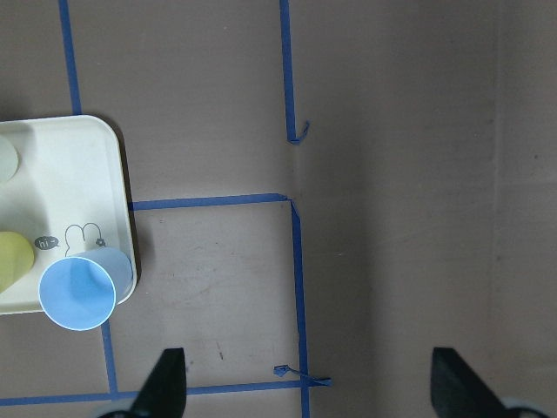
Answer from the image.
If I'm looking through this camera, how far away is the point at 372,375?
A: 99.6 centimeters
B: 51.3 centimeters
B
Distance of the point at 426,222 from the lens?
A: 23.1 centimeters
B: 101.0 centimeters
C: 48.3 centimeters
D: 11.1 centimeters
C
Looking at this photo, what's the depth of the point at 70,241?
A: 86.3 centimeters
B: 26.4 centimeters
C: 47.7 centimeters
C
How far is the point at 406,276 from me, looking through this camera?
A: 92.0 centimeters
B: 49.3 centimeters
B
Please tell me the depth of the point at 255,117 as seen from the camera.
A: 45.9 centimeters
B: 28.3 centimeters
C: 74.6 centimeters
A
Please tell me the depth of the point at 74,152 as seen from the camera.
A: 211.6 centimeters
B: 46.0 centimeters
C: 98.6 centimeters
B
